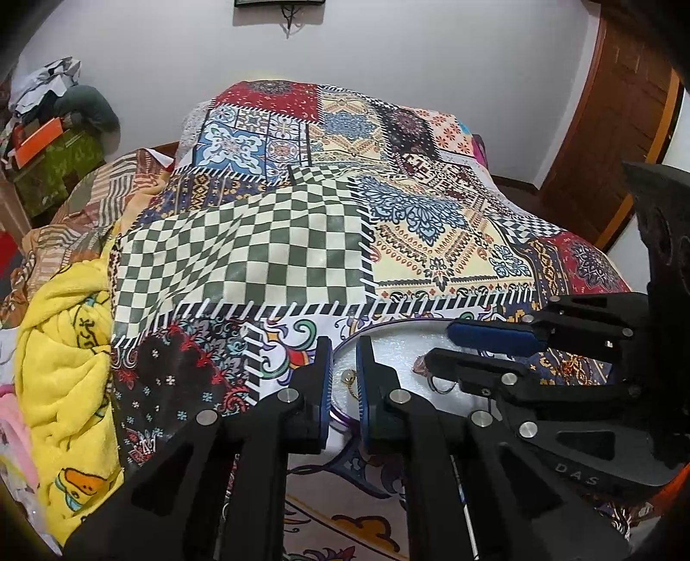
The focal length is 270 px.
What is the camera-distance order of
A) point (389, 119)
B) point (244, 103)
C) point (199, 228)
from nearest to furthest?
point (199, 228) → point (244, 103) → point (389, 119)

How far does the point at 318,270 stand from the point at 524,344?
14.8 cm

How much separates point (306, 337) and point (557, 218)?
2214 mm

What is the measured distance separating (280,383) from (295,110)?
557mm

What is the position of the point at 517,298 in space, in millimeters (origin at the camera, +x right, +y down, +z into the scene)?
(159, 19, 208)

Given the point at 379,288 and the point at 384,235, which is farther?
the point at 384,235

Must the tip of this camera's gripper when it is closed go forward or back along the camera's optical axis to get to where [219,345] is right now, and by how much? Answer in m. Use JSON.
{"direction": "forward", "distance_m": 0.022}

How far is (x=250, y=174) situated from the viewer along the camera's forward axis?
0.375 m

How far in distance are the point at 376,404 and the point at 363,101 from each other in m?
0.712

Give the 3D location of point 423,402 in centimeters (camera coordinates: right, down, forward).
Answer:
(2.4, 3.9, 7.4)

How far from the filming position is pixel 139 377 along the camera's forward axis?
0.474ft

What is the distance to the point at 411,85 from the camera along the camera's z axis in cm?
111.6

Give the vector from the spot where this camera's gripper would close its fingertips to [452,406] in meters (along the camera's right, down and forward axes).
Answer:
(0.062, 0.039, 0.001)

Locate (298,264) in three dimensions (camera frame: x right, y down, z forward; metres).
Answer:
(-0.035, -0.010, 0.190)

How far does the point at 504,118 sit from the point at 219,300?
1.936 metres

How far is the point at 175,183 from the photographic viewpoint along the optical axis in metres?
0.315

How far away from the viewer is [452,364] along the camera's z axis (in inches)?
4.69

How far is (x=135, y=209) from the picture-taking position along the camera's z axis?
327 mm

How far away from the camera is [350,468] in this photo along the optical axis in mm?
120

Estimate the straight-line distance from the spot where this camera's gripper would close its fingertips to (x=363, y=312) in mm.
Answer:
60

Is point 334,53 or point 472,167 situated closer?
point 472,167

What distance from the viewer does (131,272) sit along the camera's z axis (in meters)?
0.192

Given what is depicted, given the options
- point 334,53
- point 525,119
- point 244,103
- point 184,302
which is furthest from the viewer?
point 525,119

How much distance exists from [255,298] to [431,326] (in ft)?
0.383

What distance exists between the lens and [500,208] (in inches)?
18.31

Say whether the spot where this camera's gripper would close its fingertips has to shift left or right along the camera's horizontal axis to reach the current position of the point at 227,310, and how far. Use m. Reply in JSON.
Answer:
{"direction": "left", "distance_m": 0.076}

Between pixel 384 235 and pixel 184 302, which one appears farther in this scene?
pixel 384 235
